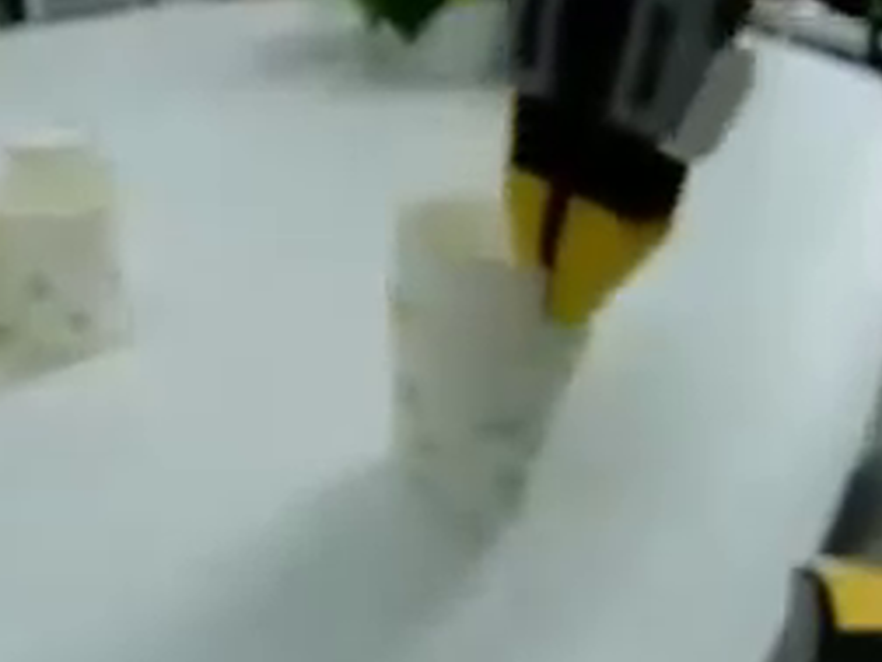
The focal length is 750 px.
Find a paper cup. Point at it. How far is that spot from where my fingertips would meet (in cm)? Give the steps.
Where the fingertips would meet: at (339, 553), depth ~ 12.4 cm
Paper cup: at (477, 352), depth ~ 22.9 cm
Forward = object depth - fingertip depth = 22.9 - 12.4 = 10.5 cm
Right of the fingertips ~ 4.1 cm
Down from the fingertips ~ -2.4 cm
Total distance = sqrt(forward**2 + right**2 + down**2) = sqrt(10.5**2 + 4.1**2 + (-2.4)**2) = 11.5 cm
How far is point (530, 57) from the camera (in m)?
0.21
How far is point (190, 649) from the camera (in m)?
0.22
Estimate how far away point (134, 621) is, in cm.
22.4
